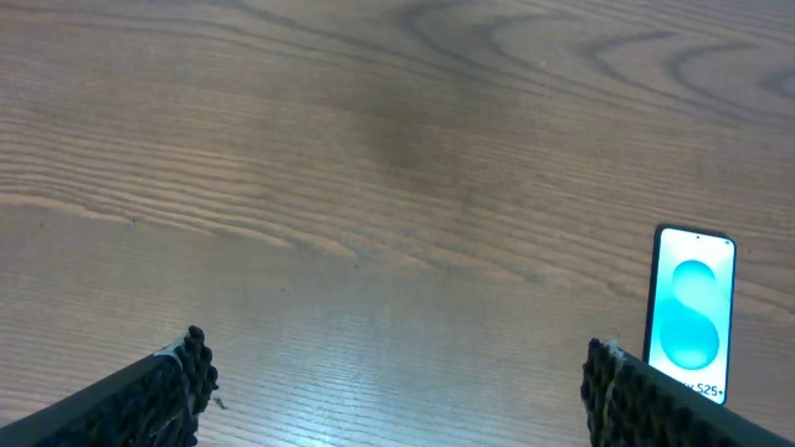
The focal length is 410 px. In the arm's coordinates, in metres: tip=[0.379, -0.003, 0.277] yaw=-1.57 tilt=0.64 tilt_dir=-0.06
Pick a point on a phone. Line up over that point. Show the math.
Phone: pixel (693, 261)
Where the gripper would land: (385, 314)
Gap right in the picture ≈ 0.294 m
Gap up in the picture ≈ 0.051 m
Picture right, in the arm's axes = (cos(yaw), sin(yaw)) = (cos(-1.57), sin(-1.57)) = (0.001, -1.000)
Picture up, in the arm's axes = (-sin(yaw), cos(yaw)) = (1.000, 0.001)
Move = gap right · picture right + gap up · picture up = 0.294 · (0.001, -1.000) + 0.051 · (1.000, 0.001) = (0.051, -0.294) m
Target = tip + move = (0.379, -0.003) + (0.051, -0.294) = (0.430, -0.297) m
Distance to move = √(0.051² + (-0.294)²) = 0.298 m
Lined up to begin with (within 0.02 m)? 0.298 ≥ 0.02, so no
